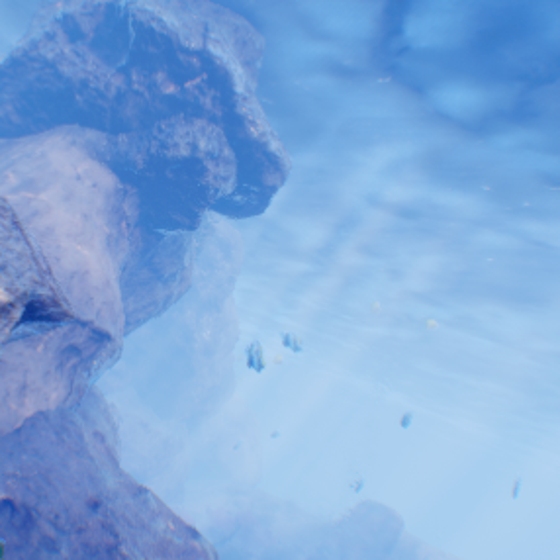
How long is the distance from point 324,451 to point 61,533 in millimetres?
61002

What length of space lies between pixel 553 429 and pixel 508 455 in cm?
2484

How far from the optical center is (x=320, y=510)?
6156 cm

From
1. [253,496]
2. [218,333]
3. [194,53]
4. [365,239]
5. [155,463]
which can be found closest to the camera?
[194,53]

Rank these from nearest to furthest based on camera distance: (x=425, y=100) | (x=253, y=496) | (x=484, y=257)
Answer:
(x=425, y=100) < (x=484, y=257) < (x=253, y=496)

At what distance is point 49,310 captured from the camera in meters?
6.27

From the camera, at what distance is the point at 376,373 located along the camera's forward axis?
53770 millimetres

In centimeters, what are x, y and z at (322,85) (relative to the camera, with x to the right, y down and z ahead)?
(96, -489, 1571)

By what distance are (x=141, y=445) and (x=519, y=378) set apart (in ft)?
72.2

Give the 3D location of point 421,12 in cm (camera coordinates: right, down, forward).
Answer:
(263, -516, 1232)

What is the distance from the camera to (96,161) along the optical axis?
12446mm

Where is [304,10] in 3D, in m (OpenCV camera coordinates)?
(0.47, -5.73, 13.16)

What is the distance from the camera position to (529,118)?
1464 cm

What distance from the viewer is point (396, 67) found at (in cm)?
1419

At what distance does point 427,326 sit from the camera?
2801cm

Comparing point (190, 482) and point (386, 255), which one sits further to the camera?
point (190, 482)

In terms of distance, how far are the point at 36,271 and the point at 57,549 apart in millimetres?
3984

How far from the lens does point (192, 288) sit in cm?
2815

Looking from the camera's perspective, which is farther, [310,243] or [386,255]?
[310,243]

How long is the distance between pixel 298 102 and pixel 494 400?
115ft

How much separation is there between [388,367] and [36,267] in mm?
45192

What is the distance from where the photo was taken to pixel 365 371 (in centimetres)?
5503

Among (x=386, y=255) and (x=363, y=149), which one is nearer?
(x=363, y=149)
